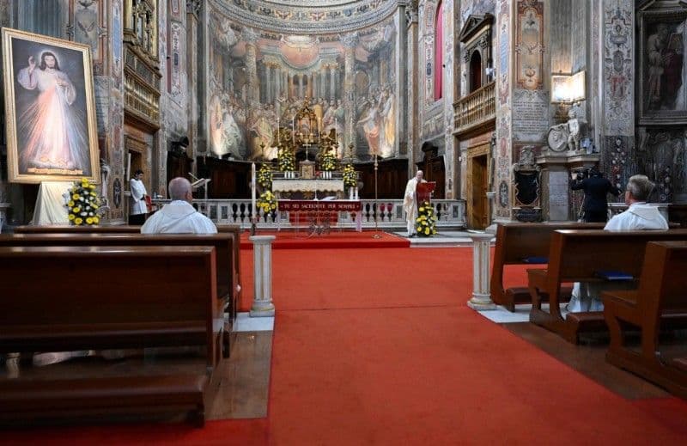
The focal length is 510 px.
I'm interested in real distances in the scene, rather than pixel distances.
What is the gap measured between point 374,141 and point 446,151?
6.84 metres

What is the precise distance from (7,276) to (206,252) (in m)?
1.12

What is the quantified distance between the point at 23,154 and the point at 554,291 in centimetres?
906

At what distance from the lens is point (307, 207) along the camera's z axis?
1277cm

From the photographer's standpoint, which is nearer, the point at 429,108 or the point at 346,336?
the point at 346,336

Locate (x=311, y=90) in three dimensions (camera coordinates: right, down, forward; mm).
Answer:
(-1588, -6520, 25078)

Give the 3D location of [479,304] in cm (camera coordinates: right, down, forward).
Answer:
(141, 85, 528)

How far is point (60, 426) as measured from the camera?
256cm

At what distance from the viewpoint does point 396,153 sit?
22453mm

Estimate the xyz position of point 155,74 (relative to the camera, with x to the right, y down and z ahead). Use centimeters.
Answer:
(-584, -460, 1576)

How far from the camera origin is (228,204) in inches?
593

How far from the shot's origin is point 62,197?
9453 mm

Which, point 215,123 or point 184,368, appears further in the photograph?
point 215,123

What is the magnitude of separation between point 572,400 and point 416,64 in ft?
66.6

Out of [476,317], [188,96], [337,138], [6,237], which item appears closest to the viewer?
[6,237]

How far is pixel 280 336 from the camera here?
430cm

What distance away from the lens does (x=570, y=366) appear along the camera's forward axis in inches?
139

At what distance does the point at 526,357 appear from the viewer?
3.72 metres

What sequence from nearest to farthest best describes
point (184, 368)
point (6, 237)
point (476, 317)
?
1. point (184, 368)
2. point (6, 237)
3. point (476, 317)

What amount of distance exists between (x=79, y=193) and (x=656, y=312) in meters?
9.05

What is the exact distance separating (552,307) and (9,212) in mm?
9305

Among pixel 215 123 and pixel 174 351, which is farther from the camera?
pixel 215 123

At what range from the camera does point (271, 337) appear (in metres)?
4.26
